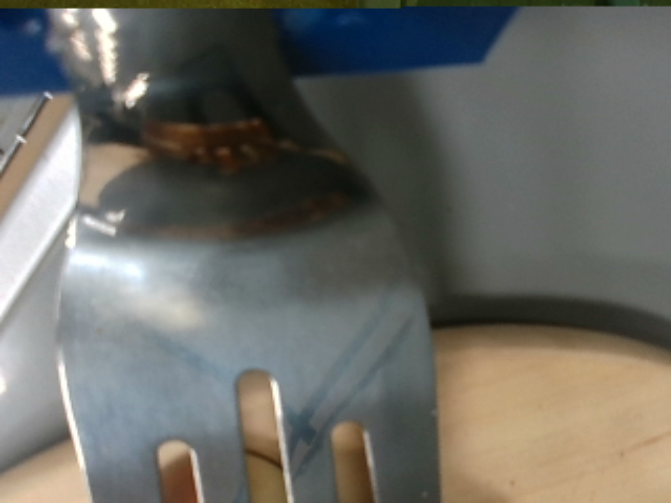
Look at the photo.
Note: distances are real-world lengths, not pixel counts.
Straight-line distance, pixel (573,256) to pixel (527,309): 0.013 metres.
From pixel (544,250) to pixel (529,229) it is 0.005 metres.
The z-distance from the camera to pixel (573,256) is 0.118 metres.
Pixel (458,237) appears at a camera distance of 0.114 metres.
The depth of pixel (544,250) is 0.117 metres.
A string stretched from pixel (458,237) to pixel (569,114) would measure 0.028 metres.
